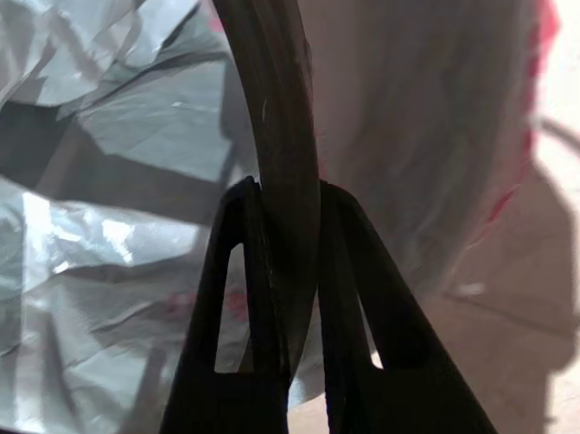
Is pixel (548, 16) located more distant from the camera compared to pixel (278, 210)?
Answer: yes
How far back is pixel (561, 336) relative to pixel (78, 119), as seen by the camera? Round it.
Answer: 0.18 m
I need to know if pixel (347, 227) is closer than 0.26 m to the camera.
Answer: yes
